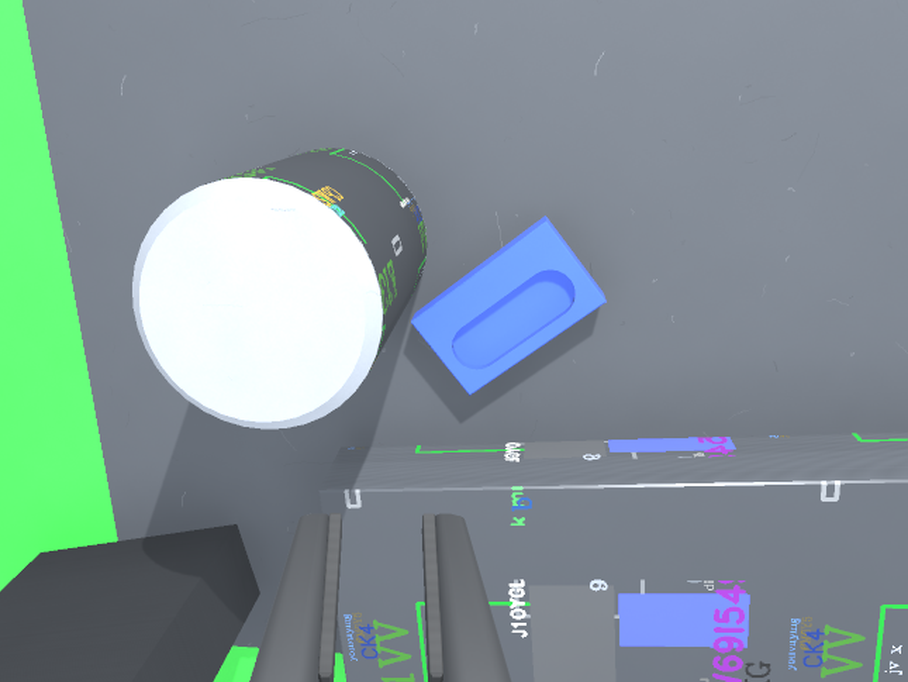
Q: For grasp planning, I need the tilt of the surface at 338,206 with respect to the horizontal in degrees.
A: 89 degrees.
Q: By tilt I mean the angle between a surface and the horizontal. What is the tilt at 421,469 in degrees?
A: 90 degrees.
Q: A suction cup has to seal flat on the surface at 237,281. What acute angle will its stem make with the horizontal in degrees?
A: 90 degrees.
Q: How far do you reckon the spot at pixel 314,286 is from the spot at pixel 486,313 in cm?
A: 11.4 cm.
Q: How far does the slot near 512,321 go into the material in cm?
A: 0.5 cm.
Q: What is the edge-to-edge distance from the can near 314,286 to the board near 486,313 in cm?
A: 0.6 cm.
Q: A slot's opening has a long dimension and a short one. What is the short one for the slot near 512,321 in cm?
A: 1.9 cm.
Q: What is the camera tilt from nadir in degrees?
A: 18 degrees.
